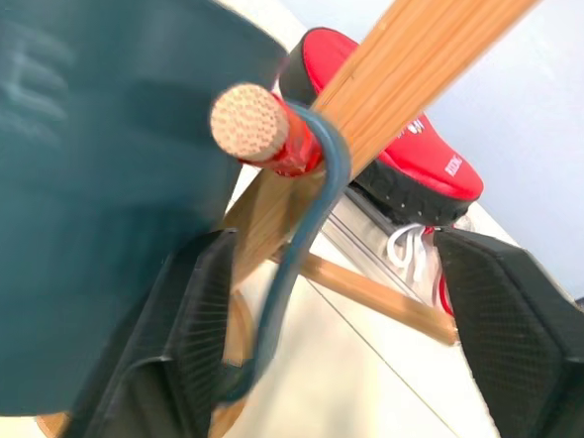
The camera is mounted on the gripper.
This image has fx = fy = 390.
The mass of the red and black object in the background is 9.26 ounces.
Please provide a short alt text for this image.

A close view of a dark teal mug hanging on a wooden stand between black gripper fingers.

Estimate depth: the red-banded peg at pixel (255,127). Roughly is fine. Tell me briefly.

Its depth is about 6 cm.

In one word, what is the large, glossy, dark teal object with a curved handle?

Mug

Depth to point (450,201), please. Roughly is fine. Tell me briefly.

Somewhere near 37 cm.

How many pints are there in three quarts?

There are six pints in three quarts.

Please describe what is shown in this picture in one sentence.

A dark teal mug hangs by its handle from a red-banded peg on a wooden stand, with two black gripper fingers in the foreground and a red and black object behind.

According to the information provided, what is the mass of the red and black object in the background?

The mass of the red and black object is 9.26 ounces.

